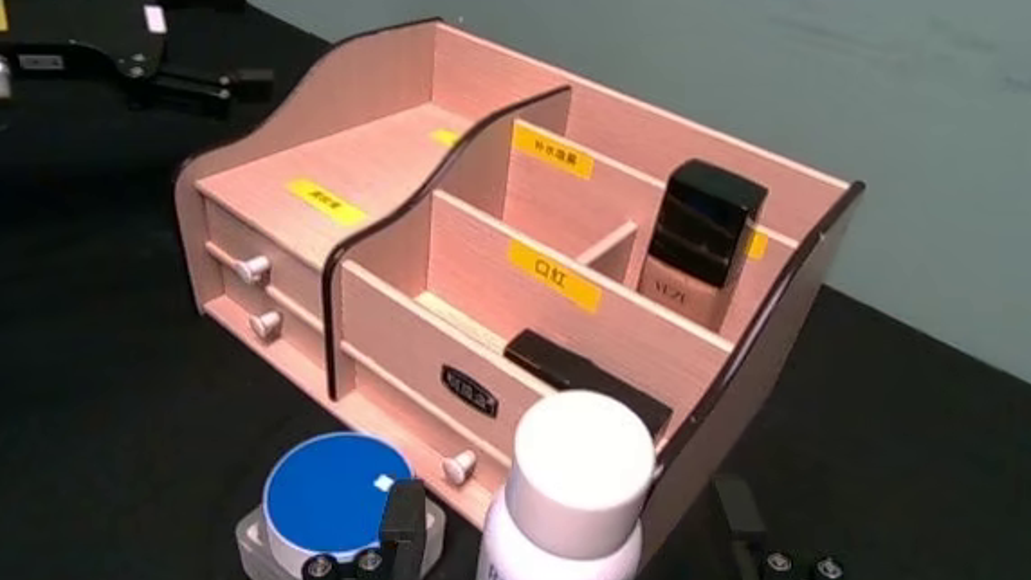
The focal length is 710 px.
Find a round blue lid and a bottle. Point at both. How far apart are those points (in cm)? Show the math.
Round blue lid: pixel (327, 490), depth ≈ 25.7 cm
Bottle: pixel (559, 562), depth ≈ 18.0 cm
Difference in the image plane ≈ 8.2 cm
Depth difference = 25.7 − 18.0 = 7.7 cm
Straight-line distance = √(difference in the image plane² + depth difference²) = √(8.2² + 7.7²) = 11.2 cm
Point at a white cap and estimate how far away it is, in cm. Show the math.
Pixel: (583, 447)
Opposite edges: (565, 555), (595, 394)
Size in the image = √((595 − 565)² + (555 − 394)²) = 164 px
Physical size ≈ 4.1 cm
Depth = focal length × physical size / size in the image = 710 × 4.1 / 164 = 17.7 cm
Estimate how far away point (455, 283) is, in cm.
35.7
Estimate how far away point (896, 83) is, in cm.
44.5
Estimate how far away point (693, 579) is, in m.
0.310
